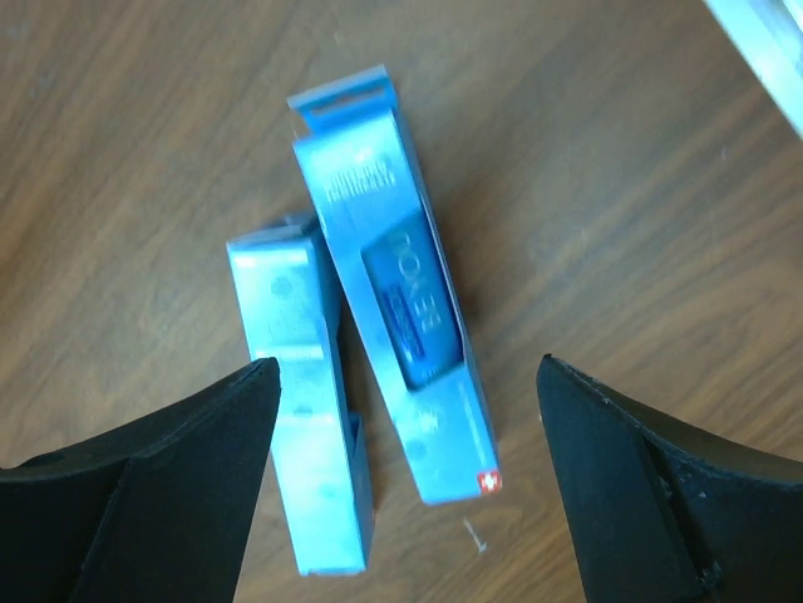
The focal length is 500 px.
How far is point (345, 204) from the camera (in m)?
0.172
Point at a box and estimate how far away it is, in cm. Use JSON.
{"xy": [358, 163], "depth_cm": 16.8}
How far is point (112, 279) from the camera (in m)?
0.224
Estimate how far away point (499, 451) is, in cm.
24.4
